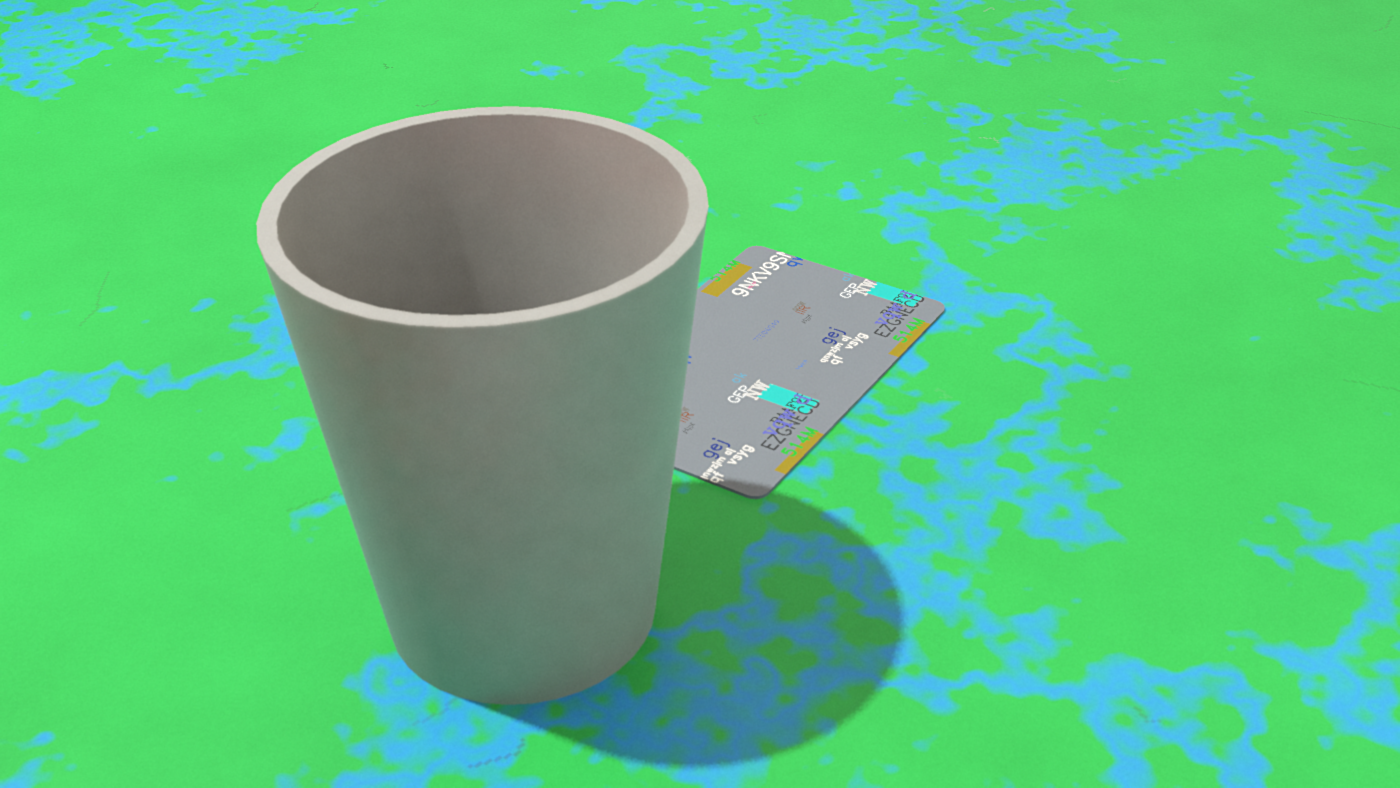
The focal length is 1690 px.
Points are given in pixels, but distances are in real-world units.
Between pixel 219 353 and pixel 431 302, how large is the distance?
0.10 meters

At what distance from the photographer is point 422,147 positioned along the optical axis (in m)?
0.29

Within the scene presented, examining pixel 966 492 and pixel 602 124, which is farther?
pixel 966 492

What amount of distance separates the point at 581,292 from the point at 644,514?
46mm

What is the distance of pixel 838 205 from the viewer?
437mm

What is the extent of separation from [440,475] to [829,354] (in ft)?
0.47

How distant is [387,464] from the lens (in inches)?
10.20

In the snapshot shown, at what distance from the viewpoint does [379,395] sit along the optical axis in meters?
0.25

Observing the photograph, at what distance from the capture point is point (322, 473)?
0.35m

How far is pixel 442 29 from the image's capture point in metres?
0.53

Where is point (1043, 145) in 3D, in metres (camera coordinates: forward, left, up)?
(0.464, -0.094, 0.068)

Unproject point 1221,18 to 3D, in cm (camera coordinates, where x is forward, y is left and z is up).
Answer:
(53.4, -16.5, 11.9)

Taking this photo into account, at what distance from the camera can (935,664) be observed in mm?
301

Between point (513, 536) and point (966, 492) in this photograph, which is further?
point (966, 492)

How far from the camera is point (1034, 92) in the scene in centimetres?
49.1

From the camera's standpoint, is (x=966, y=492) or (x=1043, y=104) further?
(x=1043, y=104)

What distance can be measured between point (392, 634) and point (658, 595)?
0.05m
